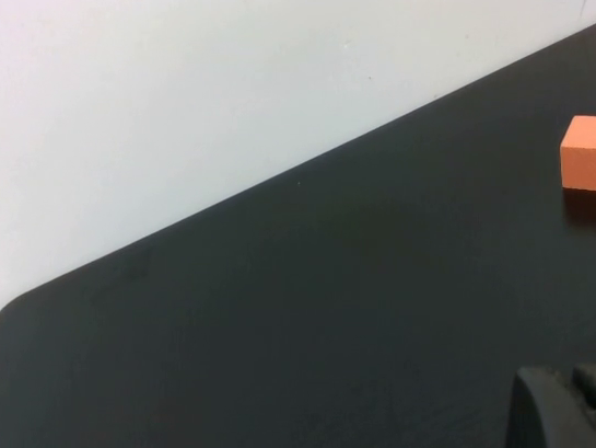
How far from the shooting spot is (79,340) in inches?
20.20

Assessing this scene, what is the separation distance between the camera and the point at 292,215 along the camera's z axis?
1.835 ft

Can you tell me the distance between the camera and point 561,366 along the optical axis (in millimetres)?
367

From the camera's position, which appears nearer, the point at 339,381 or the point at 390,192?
the point at 339,381

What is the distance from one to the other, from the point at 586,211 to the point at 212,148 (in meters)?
0.30

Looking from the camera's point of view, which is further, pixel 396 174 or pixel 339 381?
pixel 396 174

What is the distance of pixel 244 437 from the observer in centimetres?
39.4

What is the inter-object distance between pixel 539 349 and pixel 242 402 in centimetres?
18.2

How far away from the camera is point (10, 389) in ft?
1.61

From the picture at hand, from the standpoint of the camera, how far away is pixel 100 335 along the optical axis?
51.0cm

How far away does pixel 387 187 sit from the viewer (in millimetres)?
550

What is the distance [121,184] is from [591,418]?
51.1cm

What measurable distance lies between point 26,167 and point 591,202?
0.42 metres

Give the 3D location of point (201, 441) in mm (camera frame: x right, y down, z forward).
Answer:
(-58, 132, 401)

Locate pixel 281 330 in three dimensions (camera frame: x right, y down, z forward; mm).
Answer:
(-11, 73, 456)

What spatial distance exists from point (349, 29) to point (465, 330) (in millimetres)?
287

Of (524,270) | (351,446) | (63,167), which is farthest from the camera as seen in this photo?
(63,167)

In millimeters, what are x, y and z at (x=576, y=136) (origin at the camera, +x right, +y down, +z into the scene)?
(194, -61, 464)

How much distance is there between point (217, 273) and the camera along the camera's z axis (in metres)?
0.53

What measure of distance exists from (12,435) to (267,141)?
0.31 m

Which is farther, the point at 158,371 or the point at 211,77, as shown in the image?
the point at 211,77

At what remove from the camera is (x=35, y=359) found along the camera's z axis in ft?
1.67

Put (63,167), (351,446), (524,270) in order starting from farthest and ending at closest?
(63,167)
(524,270)
(351,446)
